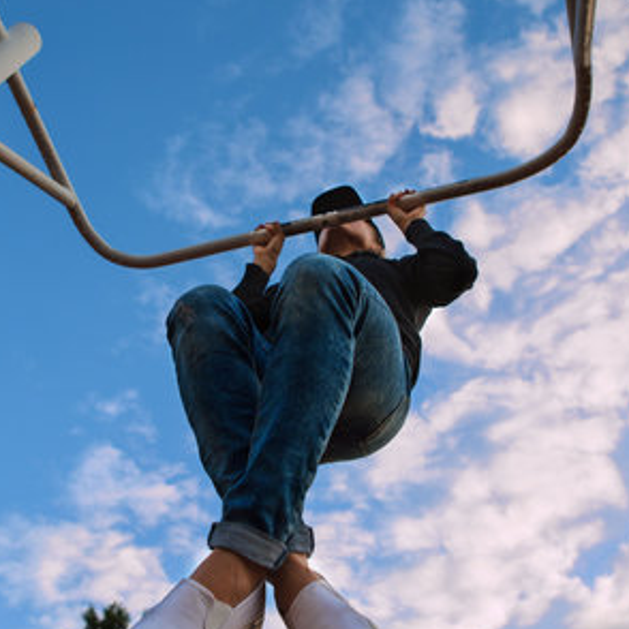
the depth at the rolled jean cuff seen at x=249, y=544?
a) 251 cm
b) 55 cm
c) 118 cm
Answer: c
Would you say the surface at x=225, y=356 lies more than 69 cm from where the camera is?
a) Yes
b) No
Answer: a
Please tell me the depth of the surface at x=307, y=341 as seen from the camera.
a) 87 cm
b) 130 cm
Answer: b
